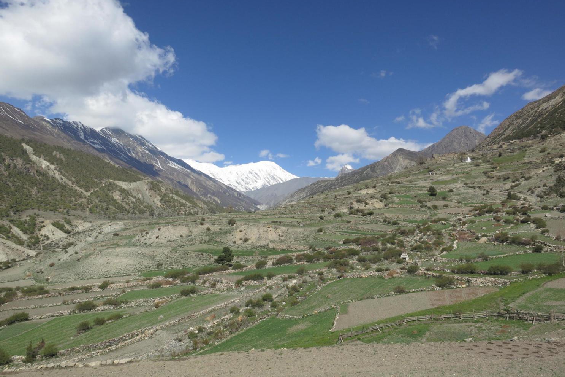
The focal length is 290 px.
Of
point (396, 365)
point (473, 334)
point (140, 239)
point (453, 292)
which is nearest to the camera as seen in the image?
point (396, 365)

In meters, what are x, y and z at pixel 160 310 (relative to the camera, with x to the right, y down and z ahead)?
(-14.70, 14.67, 34.23)

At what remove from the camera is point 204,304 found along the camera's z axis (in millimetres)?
35528

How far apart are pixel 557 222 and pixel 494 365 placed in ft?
154

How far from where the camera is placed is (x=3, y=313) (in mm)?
37602

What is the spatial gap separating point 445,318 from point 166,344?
2350cm

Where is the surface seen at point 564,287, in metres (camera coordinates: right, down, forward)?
(24.42, 8.64, 25.02)

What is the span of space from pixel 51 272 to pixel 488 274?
253ft

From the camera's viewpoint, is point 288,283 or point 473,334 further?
point 288,283

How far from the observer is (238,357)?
20.7 meters

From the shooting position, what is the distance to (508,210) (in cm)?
6128

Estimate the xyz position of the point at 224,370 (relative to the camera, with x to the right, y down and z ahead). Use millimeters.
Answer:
(-3771, 11868, 18574)

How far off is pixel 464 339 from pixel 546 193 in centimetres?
7583

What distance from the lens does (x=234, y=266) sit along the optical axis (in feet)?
171

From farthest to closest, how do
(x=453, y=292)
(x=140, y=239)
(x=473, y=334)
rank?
(x=140, y=239) → (x=453, y=292) → (x=473, y=334)

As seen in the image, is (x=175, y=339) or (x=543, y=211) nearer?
(x=175, y=339)

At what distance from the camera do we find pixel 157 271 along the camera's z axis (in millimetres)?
55164

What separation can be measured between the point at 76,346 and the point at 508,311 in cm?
3711

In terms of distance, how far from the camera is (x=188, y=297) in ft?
127

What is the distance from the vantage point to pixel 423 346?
1869 centimetres

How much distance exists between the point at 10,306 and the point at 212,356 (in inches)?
1507

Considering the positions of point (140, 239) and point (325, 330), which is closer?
point (325, 330)

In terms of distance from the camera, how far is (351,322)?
2518cm
